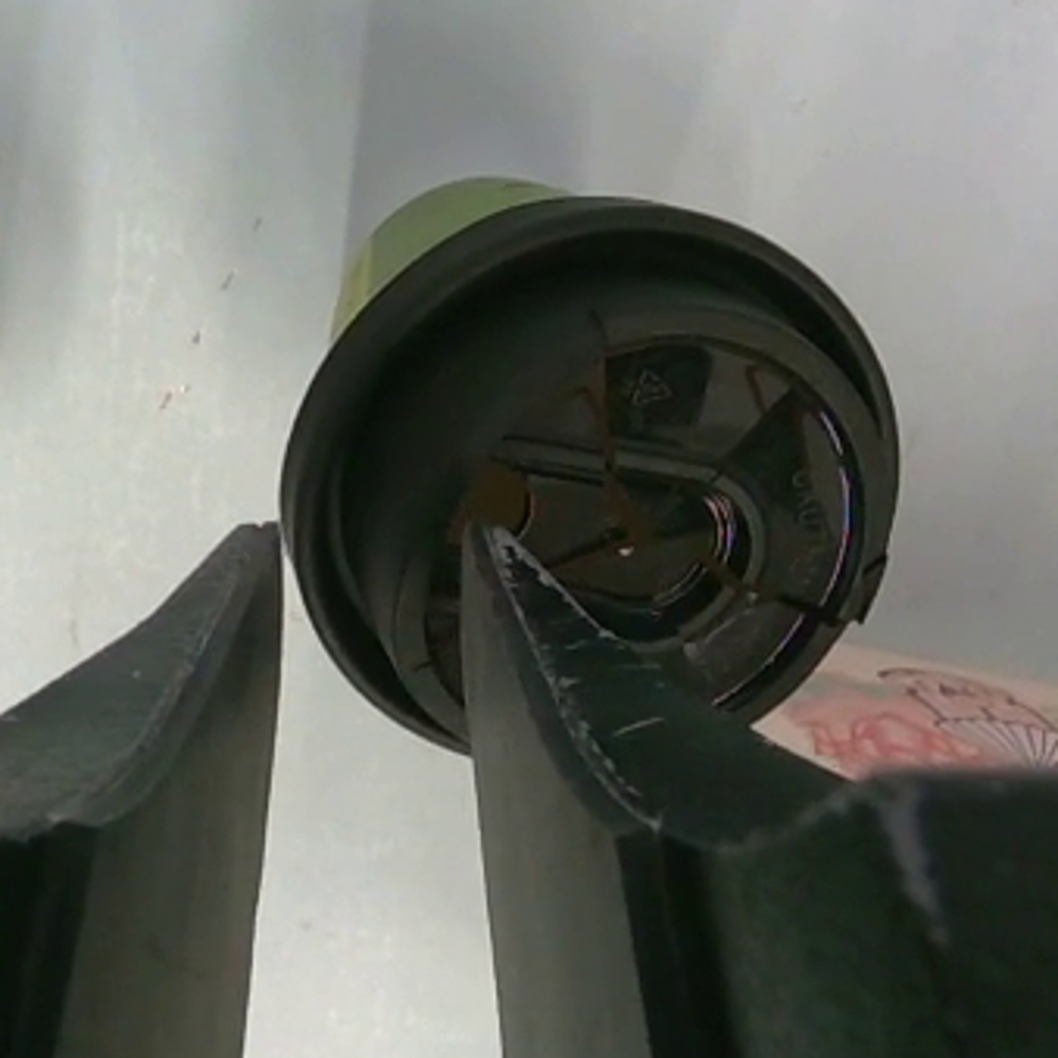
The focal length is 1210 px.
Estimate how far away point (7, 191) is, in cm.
26.1
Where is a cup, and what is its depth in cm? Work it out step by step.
Position in the image: (625, 382)
Edge pixels: (294, 428), (888, 533)
Apparent size = sqrt((888 - 294)^2 + (533 - 428)^2) = 603 px
Real size: about 8.3 cm
Distance = focal length * real size / apparent size = 1210 * 8.3 / 603 = 16.7 cm
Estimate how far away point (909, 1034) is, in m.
0.033
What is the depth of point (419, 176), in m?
0.267
